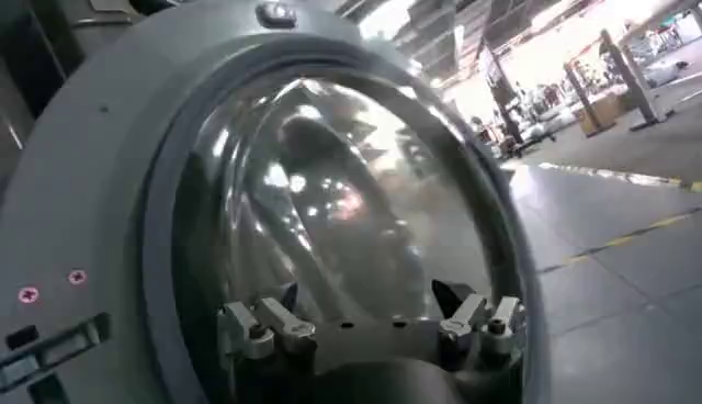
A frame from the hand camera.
1. Estimate depth: the surface at (x=306, y=345). In cm, please. Tell me briefly.
Maybe 12.7 cm.
2. Which is the closer of the two, the surface at (x=574, y=357) or the surface at (x=562, y=327)? Tell me briefly.
The surface at (x=574, y=357) is nearer the lens.
